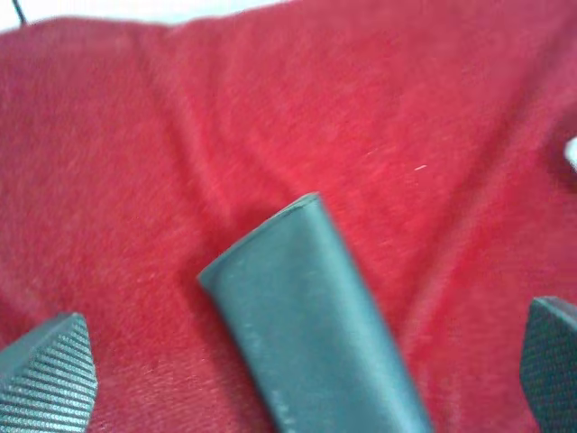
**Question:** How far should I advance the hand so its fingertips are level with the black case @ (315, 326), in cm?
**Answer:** 10.6 centimetres.

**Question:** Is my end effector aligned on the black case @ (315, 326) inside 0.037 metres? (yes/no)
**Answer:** No.

